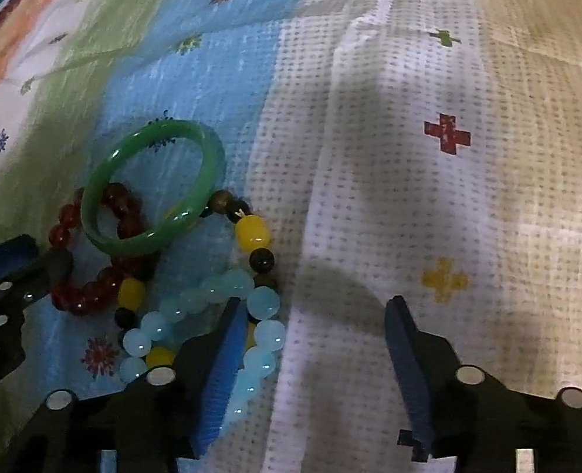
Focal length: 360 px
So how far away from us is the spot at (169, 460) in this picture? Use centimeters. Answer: Approximately 5.7 centimeters.
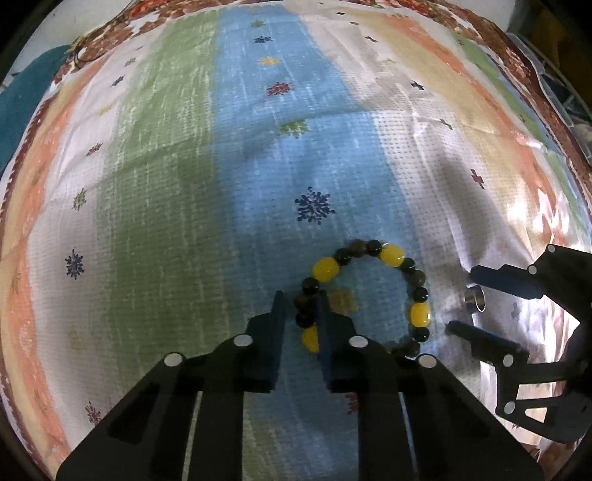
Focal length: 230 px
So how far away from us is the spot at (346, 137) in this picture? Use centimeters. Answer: Approximately 14.0 centimeters.
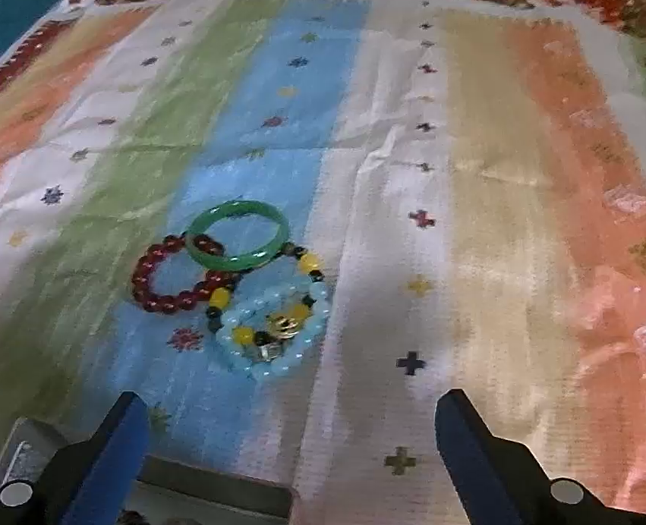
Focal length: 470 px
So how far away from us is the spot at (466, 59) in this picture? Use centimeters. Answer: Approximately 48.2 centimeters.
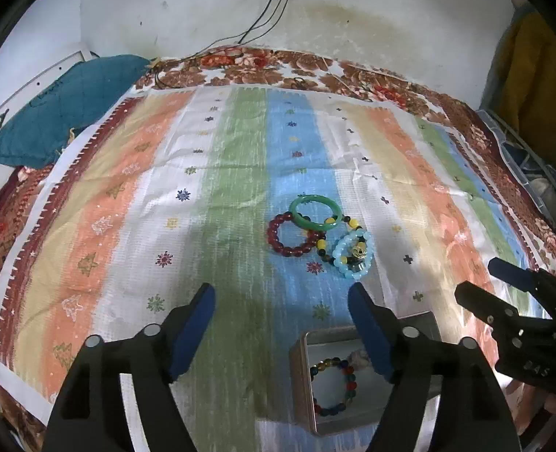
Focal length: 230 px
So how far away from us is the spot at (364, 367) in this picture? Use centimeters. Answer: Approximately 19.6 centimeters.
